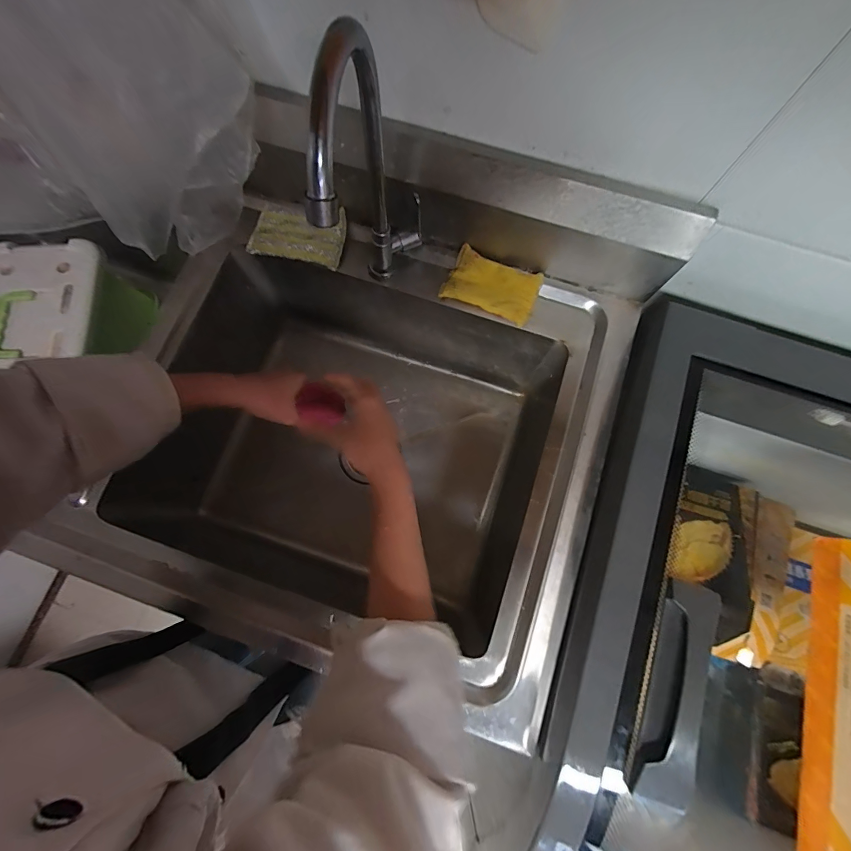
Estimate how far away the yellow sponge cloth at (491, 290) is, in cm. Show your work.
Endpoints: (450, 271), (534, 305)
Real span ≈ 12.4 cm
Apparent span = √((534 − 450)² + (305 − 271)²) = 91 px
Focal length ≈ 380 px
Distance = focal length × real span ÷ apparent span = 380 × 12.4 ÷ 91 = 51.8 cm
